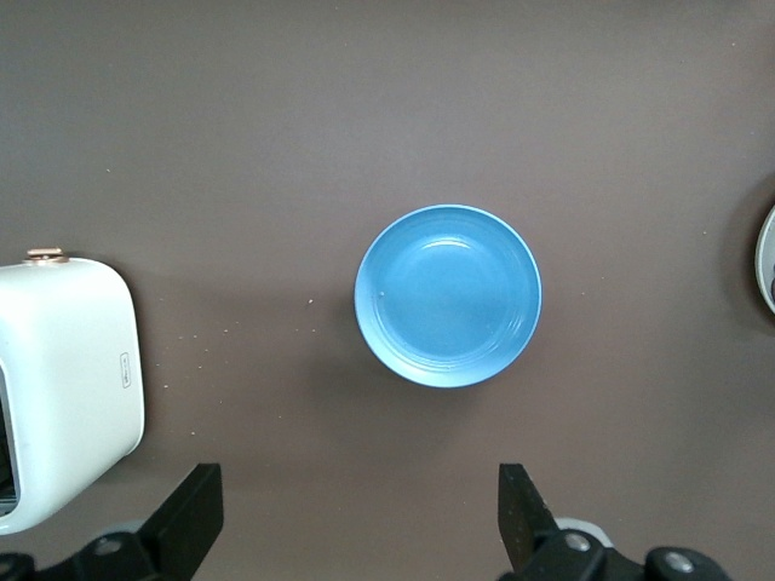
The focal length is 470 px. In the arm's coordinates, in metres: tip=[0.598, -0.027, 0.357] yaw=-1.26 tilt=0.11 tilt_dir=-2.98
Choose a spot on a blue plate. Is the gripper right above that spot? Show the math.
Blue plate: pixel (448, 283)
Going straight down, the gripper lands at: (387, 289)
Gap right in the image ≈ 0.067 m
Gap up in the image ≈ 0.005 m
Image right, in the arm's axes = (cos(yaw), sin(yaw)) = (cos(-1.26), sin(-1.26)) = (0.306, -0.952)
Image up, in the arm's axes = (-sin(yaw), cos(yaw)) = (0.952, 0.306)
Move = gap right * image right + gap up * image up = 0.067 * (0.306, -0.952) + 0.005 * (0.952, 0.306) = (0.025, -0.062) m
Goal = tip + move = (0.598, -0.027) + (0.025, -0.062) = (0.623, -0.089) m
Length of the move = sqrt(0.025^2 + (-0.062)^2) = 0.067 m
Lined up (within 0.02 m)? 0.067 >= 0.02, so no
